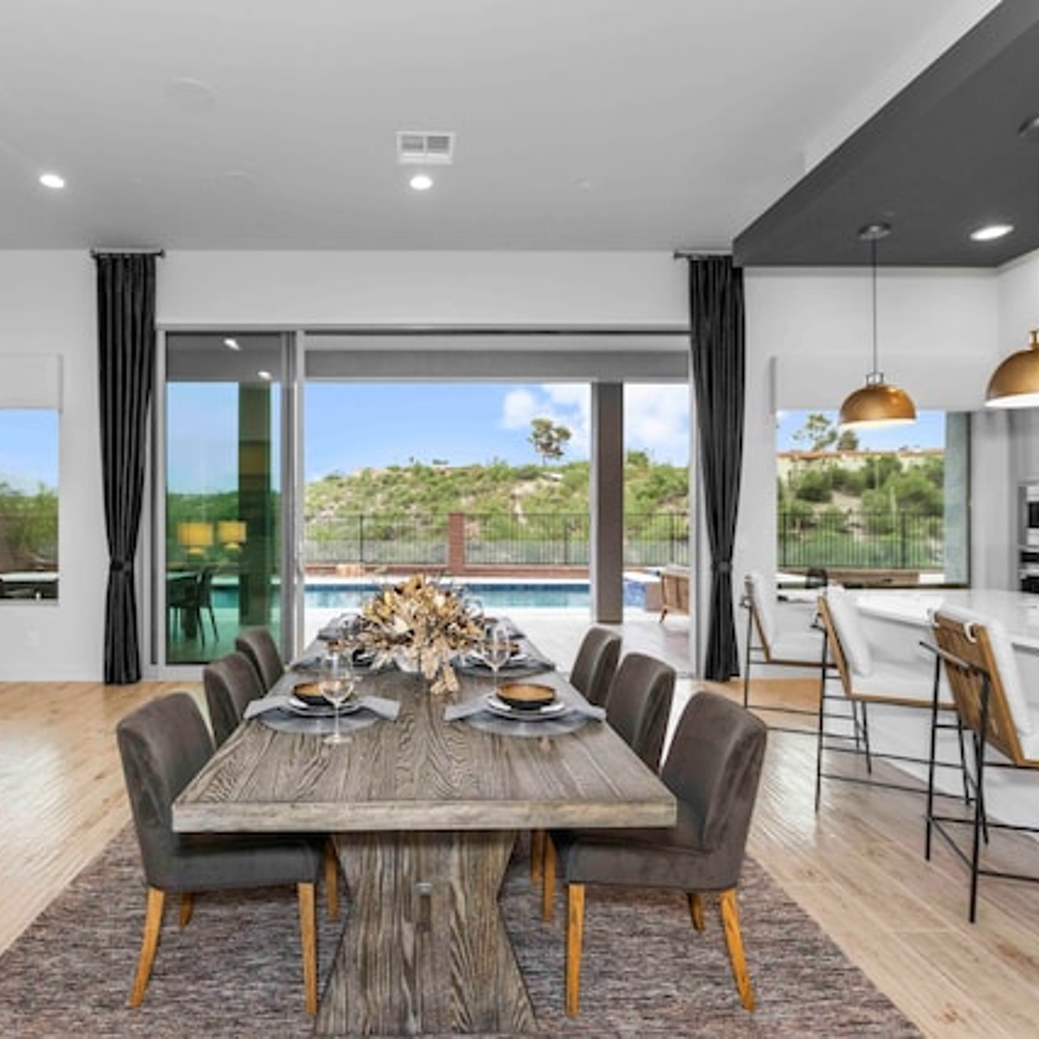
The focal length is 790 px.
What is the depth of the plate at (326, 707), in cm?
217.6
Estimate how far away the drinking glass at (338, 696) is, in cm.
208.8
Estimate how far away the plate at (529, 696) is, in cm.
220.9
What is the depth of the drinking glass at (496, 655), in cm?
264.3
